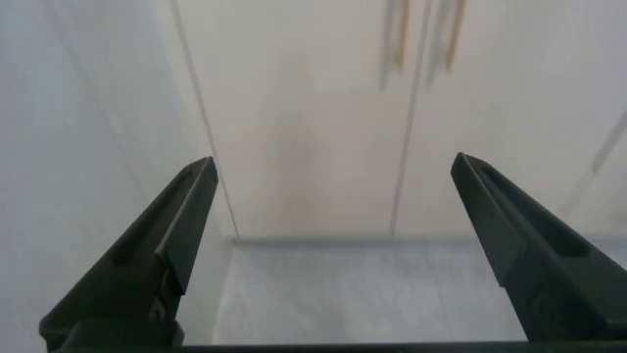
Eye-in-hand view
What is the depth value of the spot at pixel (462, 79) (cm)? 53.4
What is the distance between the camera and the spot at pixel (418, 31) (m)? 0.476
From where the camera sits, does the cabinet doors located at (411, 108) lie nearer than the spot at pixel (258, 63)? no
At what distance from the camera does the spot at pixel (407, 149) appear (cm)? 63.9
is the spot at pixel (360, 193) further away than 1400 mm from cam no
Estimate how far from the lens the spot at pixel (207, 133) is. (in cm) 57.8
